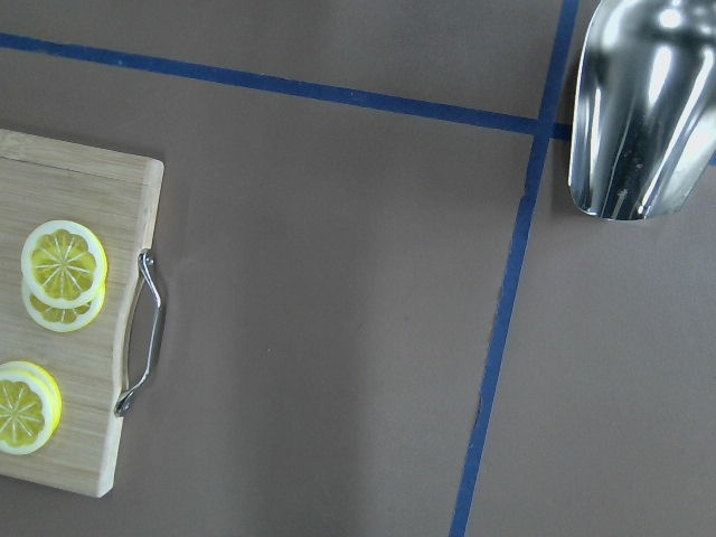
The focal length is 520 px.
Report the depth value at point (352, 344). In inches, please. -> approx. 14.1 inches
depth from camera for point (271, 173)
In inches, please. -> approx. 13.9 inches
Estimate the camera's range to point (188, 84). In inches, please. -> approx. 14.0 inches
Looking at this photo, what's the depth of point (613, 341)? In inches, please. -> approx. 13.5 inches
